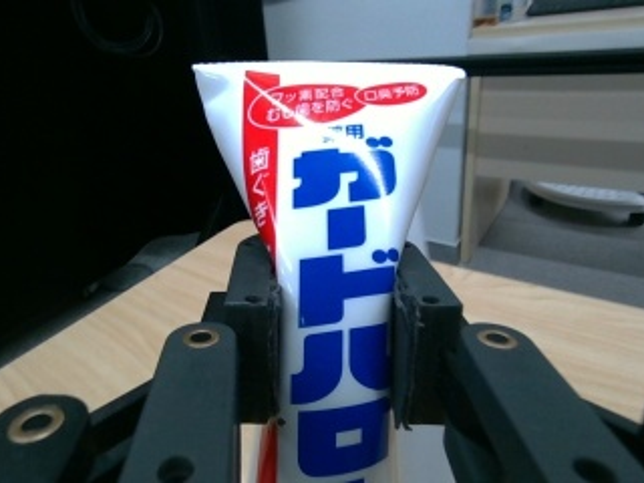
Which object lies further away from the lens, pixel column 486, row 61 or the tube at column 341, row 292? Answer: pixel column 486, row 61
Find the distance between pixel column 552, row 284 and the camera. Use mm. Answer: approximately 1425 millimetres
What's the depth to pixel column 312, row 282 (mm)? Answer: approximately 83 millimetres
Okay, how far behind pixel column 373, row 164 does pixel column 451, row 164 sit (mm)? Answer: approximately 1318 millimetres
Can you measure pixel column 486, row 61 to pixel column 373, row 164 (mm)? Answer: approximately 1013 millimetres
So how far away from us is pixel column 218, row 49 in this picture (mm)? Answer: approximately 1320 millimetres
